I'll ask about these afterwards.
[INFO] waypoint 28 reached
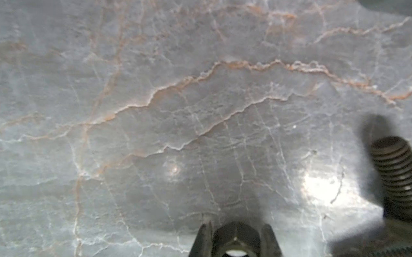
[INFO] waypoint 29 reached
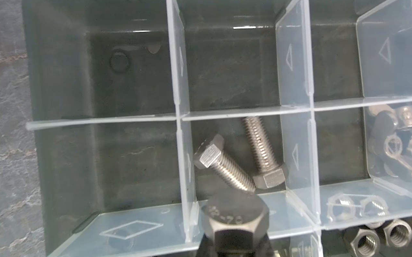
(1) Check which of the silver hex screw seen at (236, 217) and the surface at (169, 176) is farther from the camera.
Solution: The surface at (169, 176)
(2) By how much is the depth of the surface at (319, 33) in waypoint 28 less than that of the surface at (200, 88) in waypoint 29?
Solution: 3.5 inches
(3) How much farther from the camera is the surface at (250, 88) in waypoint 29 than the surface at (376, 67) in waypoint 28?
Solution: 3.5 inches
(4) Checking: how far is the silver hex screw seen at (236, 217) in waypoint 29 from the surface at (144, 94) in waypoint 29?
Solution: About 4.5 inches
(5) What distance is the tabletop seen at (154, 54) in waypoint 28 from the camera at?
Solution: About 3.3 inches
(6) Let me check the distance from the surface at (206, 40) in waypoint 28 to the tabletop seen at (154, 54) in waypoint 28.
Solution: About 0.8 inches
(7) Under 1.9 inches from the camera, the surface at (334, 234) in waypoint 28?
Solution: No
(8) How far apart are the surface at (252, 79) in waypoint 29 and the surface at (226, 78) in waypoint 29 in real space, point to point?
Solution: About 0.8 inches
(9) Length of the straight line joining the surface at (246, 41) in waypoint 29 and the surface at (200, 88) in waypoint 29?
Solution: About 1.9 inches
